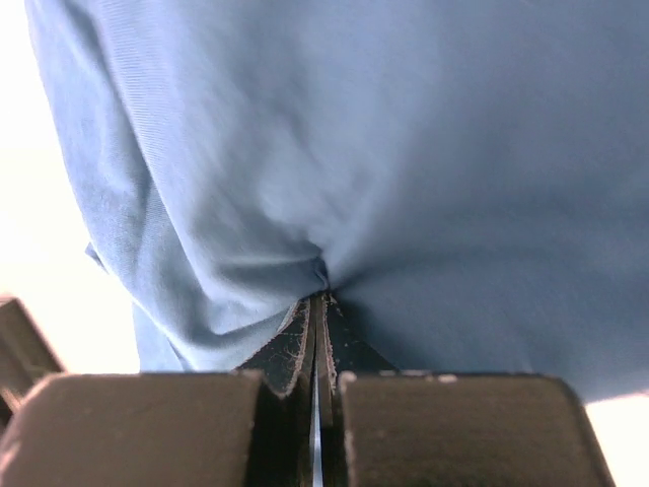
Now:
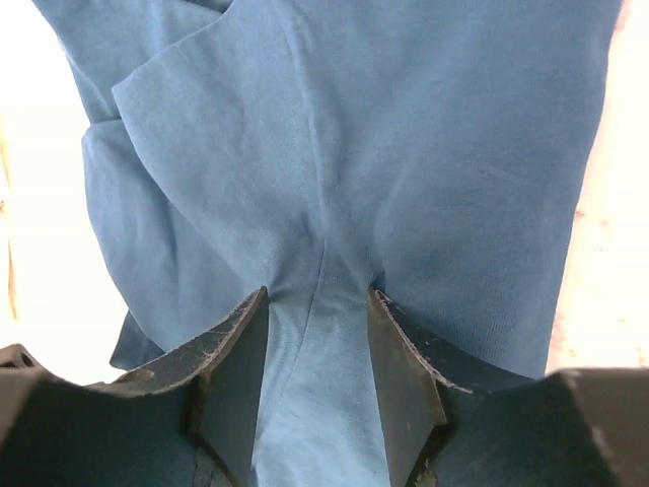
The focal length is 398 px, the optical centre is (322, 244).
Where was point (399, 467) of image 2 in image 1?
on the gripper
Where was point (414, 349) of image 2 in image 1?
on the gripper
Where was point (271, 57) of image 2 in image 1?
out of view
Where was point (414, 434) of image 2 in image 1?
on the gripper
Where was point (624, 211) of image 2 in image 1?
out of view
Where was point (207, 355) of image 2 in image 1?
on the gripper
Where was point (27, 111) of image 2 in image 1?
out of view
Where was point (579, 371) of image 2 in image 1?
on the gripper
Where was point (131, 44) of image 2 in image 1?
out of view
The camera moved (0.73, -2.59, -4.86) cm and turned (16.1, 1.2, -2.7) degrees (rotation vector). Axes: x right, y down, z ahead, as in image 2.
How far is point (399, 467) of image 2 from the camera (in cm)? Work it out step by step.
Match in image 1: it moves with the camera, so can't triangulate
Depth ≈ 9.5 cm
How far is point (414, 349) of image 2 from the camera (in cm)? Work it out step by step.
Match in image 1: it moves with the camera, so can't triangulate
Depth ≈ 8.8 cm
